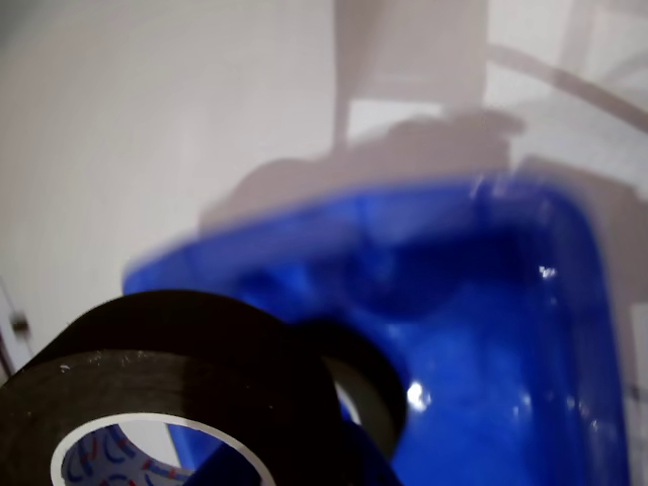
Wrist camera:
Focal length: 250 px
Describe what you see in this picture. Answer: A roll of black tape is in the foreground over a shiny blue plastic bin, with another dark round object in the bin and shadows falling across a pale surface behind it.
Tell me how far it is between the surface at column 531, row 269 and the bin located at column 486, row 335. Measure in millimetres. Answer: 42
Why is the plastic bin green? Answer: It isn't green; it's blue.
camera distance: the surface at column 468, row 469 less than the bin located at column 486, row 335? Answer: no
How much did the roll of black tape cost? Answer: Can't tell from the photo.
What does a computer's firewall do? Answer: It filters network traffic to block unwanted connections.
